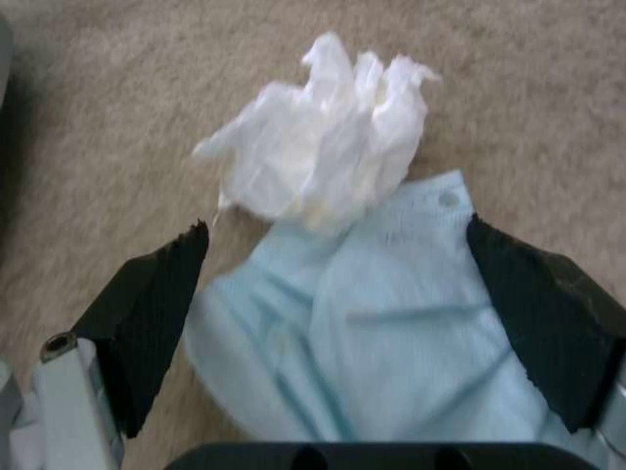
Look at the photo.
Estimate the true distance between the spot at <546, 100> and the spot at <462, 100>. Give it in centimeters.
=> 3.4 cm
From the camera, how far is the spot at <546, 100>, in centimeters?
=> 13.8 cm
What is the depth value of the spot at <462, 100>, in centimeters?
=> 14.9 cm
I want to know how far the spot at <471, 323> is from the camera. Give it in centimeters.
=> 10.4 cm
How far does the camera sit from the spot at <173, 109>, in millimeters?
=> 199 mm
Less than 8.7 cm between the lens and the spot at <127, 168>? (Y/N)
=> N
